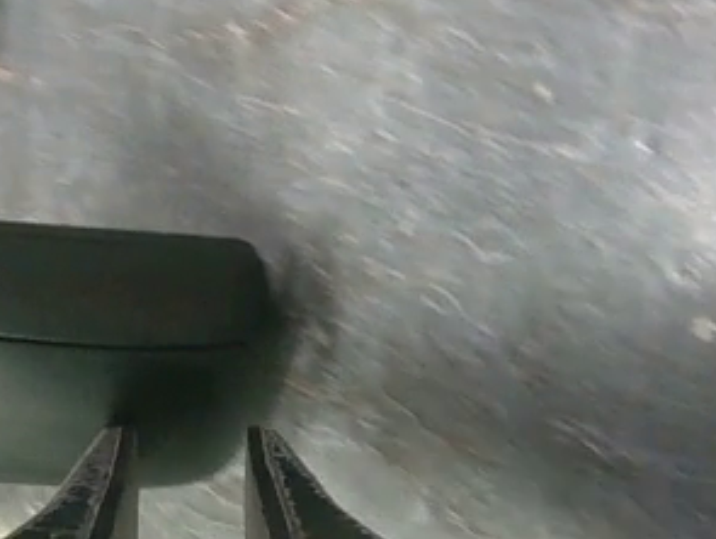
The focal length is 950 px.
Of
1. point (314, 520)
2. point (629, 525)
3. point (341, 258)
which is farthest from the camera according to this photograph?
point (341, 258)

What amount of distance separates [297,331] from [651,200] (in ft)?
0.219

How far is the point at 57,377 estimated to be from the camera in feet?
0.452

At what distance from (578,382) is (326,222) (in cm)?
4.8

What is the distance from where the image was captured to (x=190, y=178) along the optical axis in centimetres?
17.6

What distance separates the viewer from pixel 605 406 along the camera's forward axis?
12.4 cm

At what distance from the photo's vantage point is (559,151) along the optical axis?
122mm

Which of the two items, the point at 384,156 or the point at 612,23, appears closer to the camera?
the point at 612,23

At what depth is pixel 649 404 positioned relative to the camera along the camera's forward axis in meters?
0.120

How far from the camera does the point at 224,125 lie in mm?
167

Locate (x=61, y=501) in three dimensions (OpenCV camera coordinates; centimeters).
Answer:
(-3.4, 2.7, 10.6)

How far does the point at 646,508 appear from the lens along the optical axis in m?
0.122

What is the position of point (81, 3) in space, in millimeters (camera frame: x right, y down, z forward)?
(-57, -55, 192)

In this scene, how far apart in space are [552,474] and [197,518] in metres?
0.091

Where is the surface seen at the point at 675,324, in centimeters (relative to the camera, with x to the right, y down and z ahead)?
(3.6, 0.6, 11.6)

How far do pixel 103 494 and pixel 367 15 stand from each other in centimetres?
7.6

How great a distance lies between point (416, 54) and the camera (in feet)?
0.442

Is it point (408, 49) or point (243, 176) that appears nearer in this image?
point (408, 49)

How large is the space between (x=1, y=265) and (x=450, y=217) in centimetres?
6.5

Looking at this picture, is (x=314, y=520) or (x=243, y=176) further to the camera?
(x=243, y=176)

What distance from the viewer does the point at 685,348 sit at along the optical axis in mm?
115

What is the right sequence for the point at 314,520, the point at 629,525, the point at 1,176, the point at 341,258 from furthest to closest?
the point at 1,176, the point at 341,258, the point at 629,525, the point at 314,520

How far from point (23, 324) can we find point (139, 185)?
6.1cm
